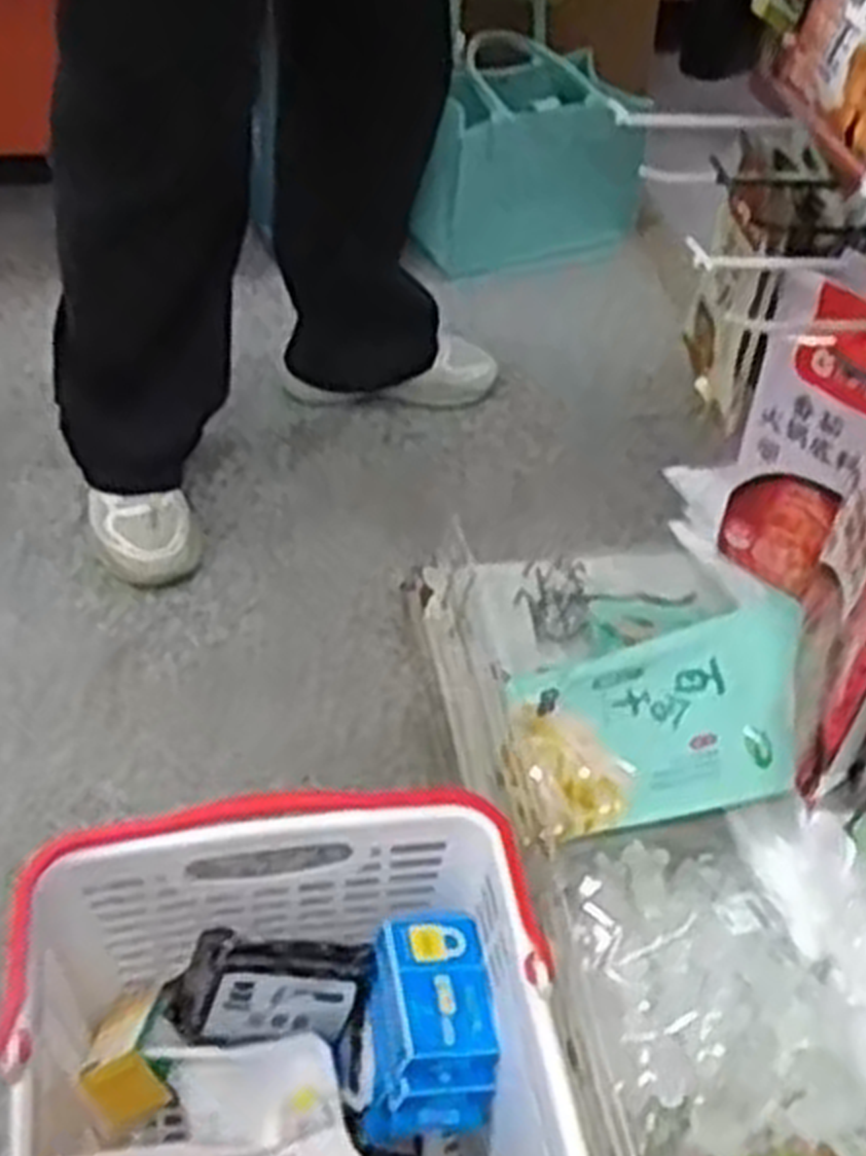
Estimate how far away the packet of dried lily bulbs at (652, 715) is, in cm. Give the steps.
Opposite edges: (503, 758), (794, 685)
Actual size ≈ 20.8 cm
Apparent size = √((794 - 503)² + (758 - 685)²) = 300 px
Focal length ≈ 1350 px
Depth = focal length · actual size / apparent size = 1350 · 20.8 / 300 = 93.6 cm
